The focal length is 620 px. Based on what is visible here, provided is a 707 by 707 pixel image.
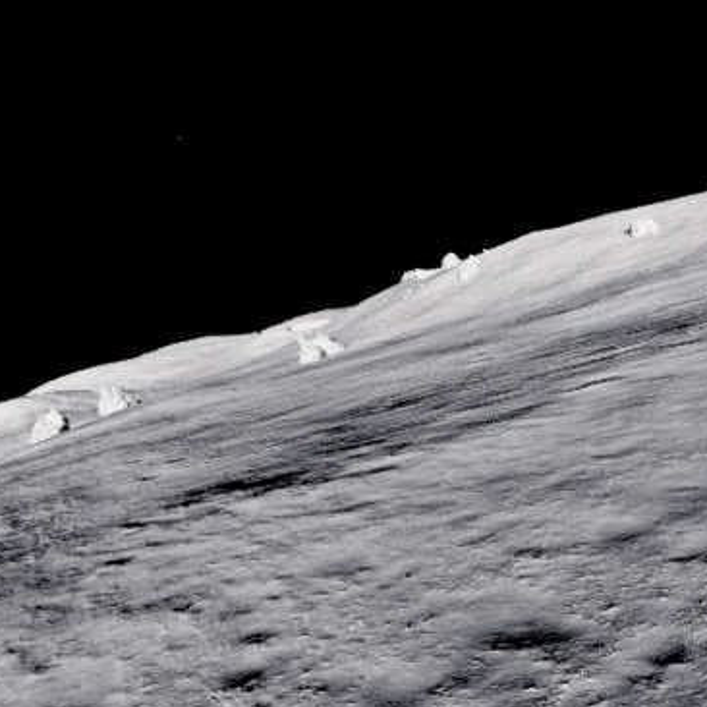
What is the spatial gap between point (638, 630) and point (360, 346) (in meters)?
68.6

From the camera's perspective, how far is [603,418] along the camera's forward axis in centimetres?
1493

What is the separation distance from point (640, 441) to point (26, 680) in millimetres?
11378

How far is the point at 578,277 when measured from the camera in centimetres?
6885

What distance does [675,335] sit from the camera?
24.1 m

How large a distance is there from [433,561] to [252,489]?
9.82m

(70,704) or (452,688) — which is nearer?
(452,688)

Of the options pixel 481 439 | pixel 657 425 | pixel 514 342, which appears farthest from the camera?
pixel 514 342

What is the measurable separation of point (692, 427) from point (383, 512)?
6.35 metres

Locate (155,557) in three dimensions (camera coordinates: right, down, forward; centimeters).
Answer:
(-443, 454, 1419)

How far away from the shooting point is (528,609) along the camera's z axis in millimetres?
7423

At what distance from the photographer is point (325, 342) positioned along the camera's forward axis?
7648 centimetres

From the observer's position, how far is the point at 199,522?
16251 millimetres

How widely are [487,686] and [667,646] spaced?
1.75m

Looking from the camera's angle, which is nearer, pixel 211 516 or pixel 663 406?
pixel 663 406

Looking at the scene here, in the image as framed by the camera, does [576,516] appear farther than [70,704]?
Yes

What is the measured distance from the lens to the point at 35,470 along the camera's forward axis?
43.0 meters

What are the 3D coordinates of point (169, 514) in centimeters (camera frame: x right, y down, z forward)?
(-532, 463, 1822)

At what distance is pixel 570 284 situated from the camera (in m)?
66.1

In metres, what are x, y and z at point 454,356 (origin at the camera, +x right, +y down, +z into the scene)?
(6.61, 0.16, 40.25)

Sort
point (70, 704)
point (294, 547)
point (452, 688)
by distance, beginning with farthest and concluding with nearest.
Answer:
point (294, 547)
point (70, 704)
point (452, 688)

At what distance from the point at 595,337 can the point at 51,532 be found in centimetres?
2489

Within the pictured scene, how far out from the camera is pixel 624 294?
46.4 m
